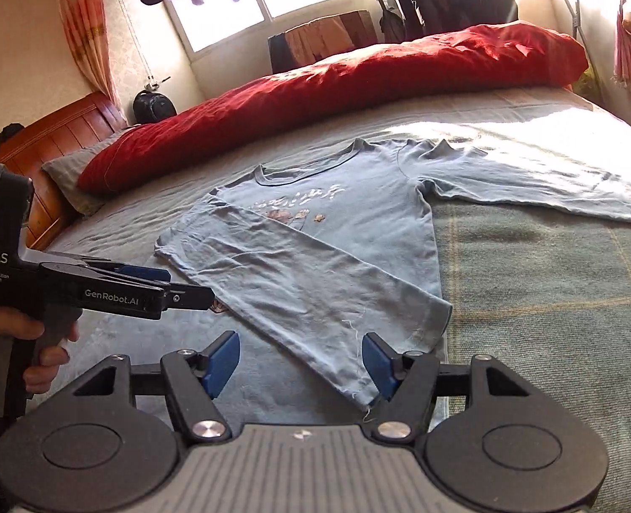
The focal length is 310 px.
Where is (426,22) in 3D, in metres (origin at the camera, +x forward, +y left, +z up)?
(1.083, -0.522, 1.075)

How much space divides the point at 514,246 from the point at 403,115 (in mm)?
461

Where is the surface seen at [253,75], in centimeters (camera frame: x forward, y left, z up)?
(227.4, 49.9, 151.3)

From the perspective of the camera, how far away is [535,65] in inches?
20.76

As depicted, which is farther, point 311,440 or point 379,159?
point 379,159

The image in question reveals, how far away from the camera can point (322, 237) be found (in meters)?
0.300

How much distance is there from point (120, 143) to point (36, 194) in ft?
1.574

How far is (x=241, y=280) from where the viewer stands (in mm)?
292

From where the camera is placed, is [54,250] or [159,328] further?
[54,250]

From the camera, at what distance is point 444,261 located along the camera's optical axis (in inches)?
8.82

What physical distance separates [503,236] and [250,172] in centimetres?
44.5

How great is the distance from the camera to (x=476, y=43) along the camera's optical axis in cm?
60.6

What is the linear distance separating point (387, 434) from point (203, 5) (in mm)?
3096

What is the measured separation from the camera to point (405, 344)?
180 mm

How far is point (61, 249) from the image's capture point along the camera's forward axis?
0.788m

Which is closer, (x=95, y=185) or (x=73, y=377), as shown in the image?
(x=73, y=377)

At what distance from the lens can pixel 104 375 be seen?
70 millimetres

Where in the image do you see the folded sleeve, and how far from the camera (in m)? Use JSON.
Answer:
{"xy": [313, 288], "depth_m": 0.244}
